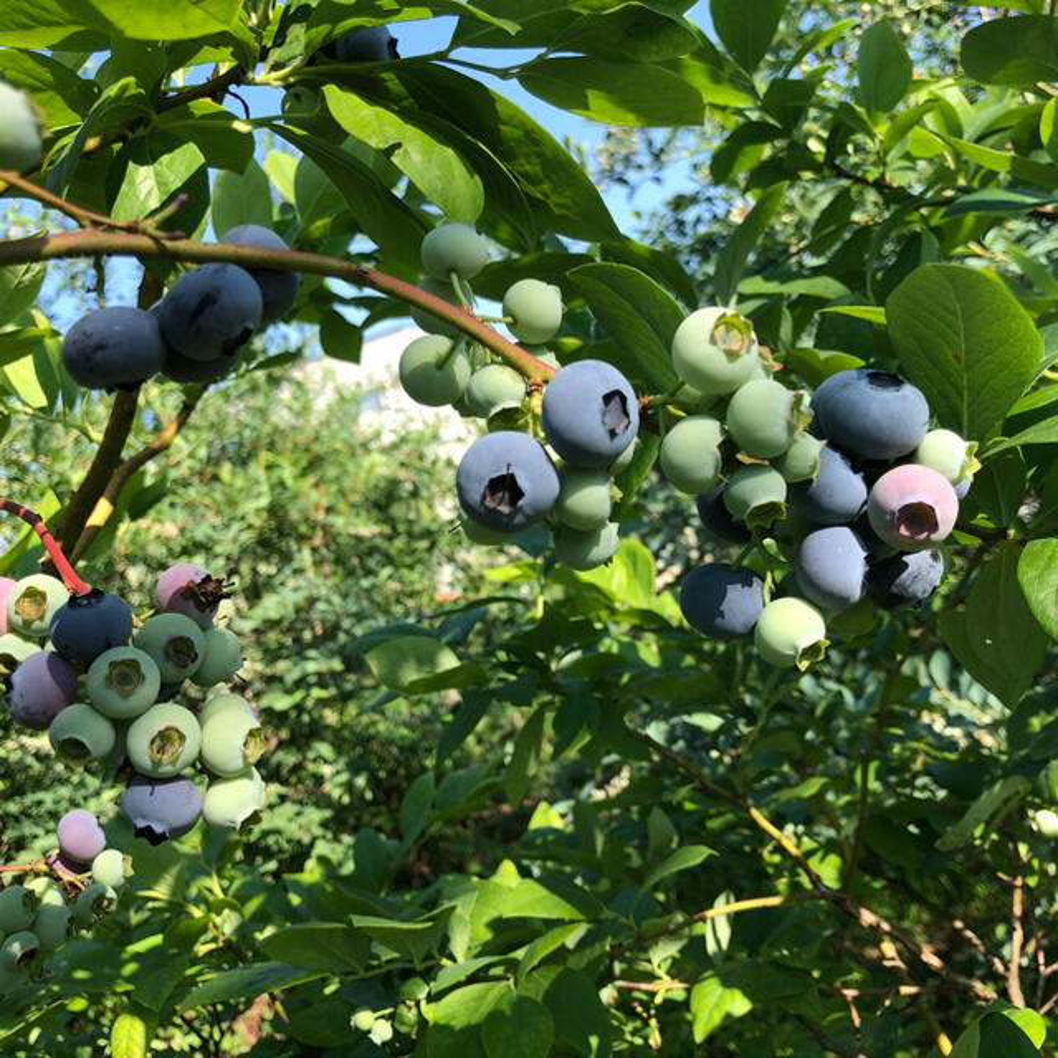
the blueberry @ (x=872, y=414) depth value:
0.23 m
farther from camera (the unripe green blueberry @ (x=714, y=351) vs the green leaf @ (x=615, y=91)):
the green leaf
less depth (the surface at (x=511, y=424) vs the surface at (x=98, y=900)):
the surface at (x=511, y=424)
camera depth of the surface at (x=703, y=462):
0.22 m
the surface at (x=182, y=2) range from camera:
0.23 m
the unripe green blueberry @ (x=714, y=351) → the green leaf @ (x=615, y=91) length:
0.08 m
